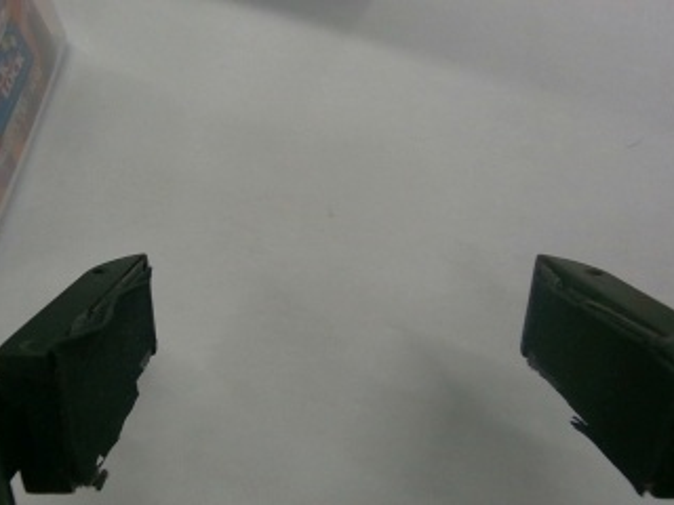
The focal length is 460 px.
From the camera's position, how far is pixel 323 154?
0.505 feet

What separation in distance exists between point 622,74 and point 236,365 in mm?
185

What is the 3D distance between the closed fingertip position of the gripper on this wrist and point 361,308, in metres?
0.021

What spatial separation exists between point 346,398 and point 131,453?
54 mm

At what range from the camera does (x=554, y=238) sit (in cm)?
14.9

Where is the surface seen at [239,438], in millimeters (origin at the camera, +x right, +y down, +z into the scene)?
(-24, 46, 111)

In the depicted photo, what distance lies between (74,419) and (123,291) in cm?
2.3

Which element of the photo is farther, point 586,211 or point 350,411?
point 586,211

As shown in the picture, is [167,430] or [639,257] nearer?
[167,430]

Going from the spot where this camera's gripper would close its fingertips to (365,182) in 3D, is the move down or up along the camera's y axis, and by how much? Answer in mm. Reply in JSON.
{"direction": "up", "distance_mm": 29}

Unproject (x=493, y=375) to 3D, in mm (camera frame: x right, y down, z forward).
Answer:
(42, 33, 126)

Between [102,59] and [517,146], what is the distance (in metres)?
0.154

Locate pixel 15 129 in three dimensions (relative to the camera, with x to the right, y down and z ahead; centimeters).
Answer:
(-10.8, -4.1, 14.4)

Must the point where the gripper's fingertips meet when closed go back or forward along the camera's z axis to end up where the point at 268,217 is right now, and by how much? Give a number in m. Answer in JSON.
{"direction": "forward", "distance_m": 0.028}

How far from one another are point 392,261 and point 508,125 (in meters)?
0.073

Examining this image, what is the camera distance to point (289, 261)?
134 millimetres

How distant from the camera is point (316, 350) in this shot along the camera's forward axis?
0.123 m

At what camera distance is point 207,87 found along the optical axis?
163 mm

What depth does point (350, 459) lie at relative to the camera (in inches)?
4.40

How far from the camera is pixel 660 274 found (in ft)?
0.483

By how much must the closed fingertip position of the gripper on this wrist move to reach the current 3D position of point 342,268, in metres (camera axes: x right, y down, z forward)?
(0.002, -0.002, 0.023)

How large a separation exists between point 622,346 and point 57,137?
163mm

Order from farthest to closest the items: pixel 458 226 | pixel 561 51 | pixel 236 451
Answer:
1. pixel 561 51
2. pixel 458 226
3. pixel 236 451

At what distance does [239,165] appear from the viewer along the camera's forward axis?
0.148 metres

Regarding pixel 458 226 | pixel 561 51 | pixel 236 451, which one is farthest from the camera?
pixel 561 51

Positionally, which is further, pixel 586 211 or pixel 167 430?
pixel 586 211

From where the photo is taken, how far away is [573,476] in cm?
11.7
